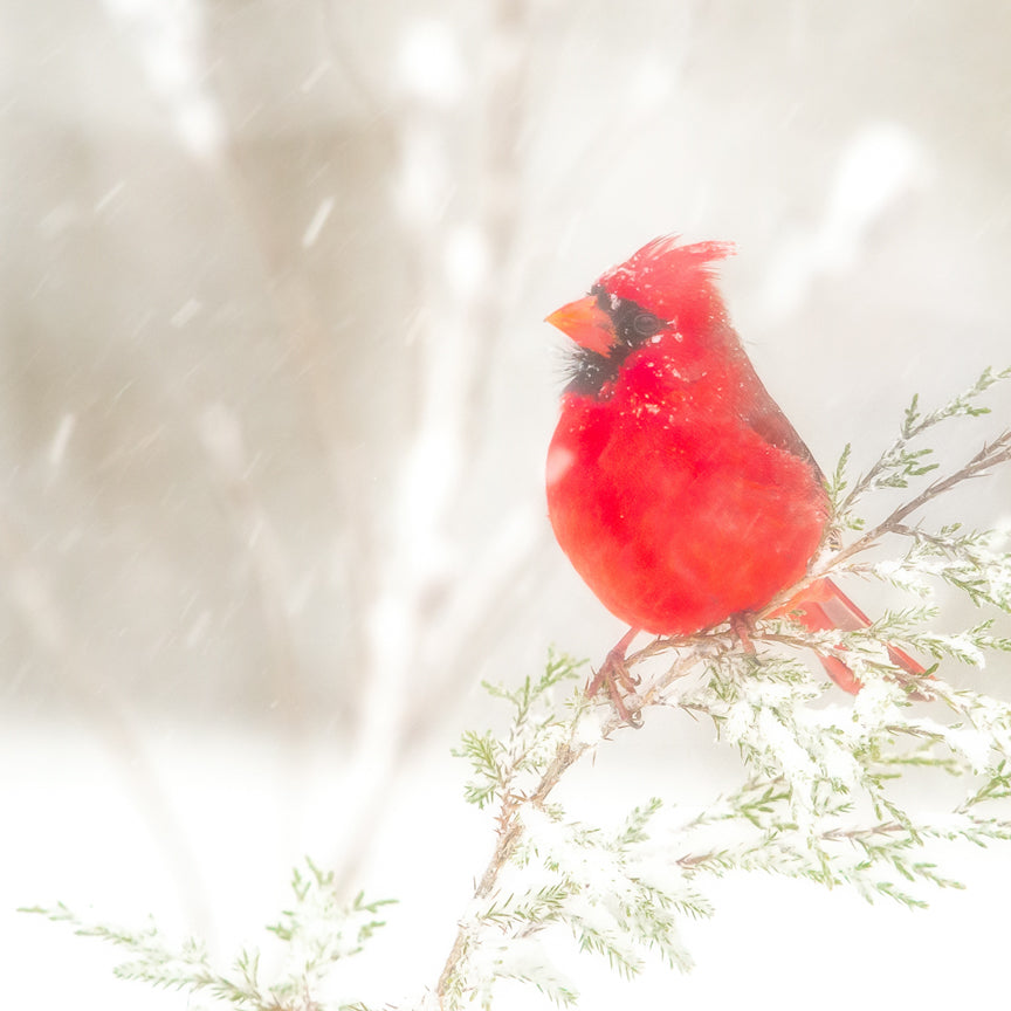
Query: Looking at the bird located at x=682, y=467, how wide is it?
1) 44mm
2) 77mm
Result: 2
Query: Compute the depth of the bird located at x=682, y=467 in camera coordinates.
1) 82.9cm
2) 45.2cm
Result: 2
